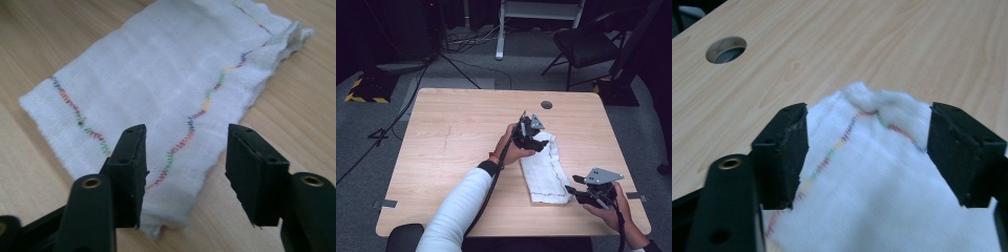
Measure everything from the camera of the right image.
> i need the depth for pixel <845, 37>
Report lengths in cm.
27.0
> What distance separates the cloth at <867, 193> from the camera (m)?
0.163
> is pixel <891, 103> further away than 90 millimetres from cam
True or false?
True.
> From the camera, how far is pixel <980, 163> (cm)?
7.2
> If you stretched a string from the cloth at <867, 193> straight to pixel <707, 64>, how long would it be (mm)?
237
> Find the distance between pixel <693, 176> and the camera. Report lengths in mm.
195
